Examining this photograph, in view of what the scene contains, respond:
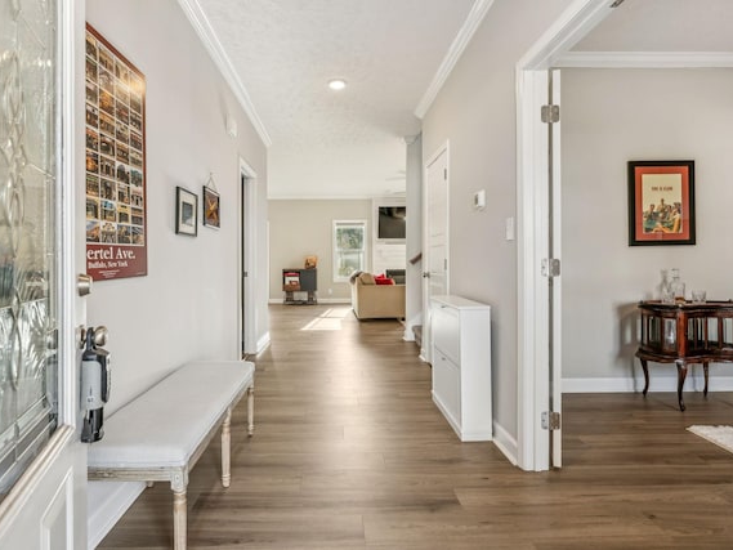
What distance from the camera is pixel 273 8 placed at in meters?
2.65

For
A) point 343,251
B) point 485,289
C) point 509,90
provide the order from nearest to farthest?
point 509,90
point 485,289
point 343,251

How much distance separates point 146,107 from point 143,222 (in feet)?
1.79

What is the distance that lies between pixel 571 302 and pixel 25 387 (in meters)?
3.56

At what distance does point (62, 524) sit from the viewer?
0.85 m

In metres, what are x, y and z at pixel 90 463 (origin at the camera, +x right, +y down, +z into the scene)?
(-0.87, 0.59, 1.34)

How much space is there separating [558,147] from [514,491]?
164 cm

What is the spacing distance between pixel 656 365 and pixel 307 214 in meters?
8.57

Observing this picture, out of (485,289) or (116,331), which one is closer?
(116,331)

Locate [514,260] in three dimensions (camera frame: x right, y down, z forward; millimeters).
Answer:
(764, -74, 2275)

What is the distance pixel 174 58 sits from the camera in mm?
2407

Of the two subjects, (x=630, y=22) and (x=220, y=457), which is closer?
(x=220, y=457)

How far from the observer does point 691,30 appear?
3073 millimetres

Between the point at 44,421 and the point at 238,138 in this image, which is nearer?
the point at 44,421

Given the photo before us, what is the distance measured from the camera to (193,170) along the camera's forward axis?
273cm

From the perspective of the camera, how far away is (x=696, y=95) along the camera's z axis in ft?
11.6

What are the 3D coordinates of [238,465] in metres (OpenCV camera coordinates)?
(-0.65, 0.97, 2.21)

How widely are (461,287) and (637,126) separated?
1.93 m

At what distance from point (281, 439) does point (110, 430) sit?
1.21m

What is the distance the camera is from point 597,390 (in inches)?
140

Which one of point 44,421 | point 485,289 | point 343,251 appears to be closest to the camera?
point 44,421

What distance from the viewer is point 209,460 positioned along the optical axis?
7.56 ft

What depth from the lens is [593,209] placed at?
3518mm
